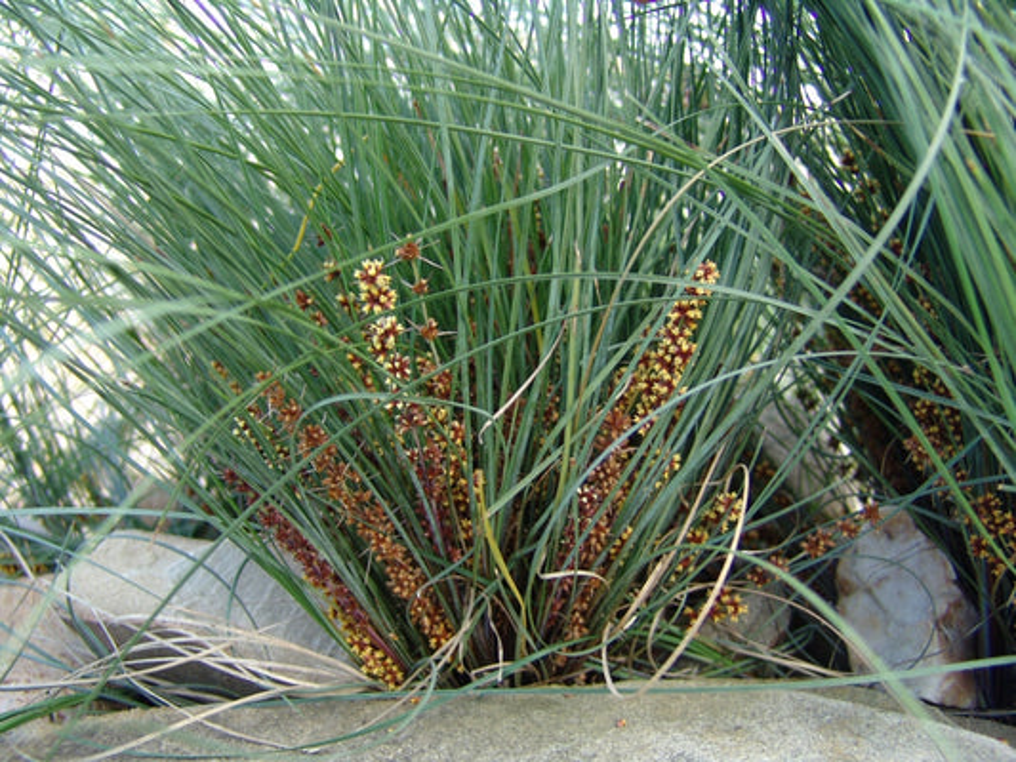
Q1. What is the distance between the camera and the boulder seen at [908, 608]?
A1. The camera is 1016 mm from the boulder seen at [908, 608].

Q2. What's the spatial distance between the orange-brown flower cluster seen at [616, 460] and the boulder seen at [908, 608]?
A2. Roughly 290 mm.

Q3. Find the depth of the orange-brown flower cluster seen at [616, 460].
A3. It's about 868 mm away.

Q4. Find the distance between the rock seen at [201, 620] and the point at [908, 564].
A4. Approximately 510 mm.

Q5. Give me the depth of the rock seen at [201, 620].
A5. Maybe 989 mm.

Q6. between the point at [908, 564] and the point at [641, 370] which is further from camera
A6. It's the point at [908, 564].

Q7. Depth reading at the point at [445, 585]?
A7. I'd estimate 892 mm.

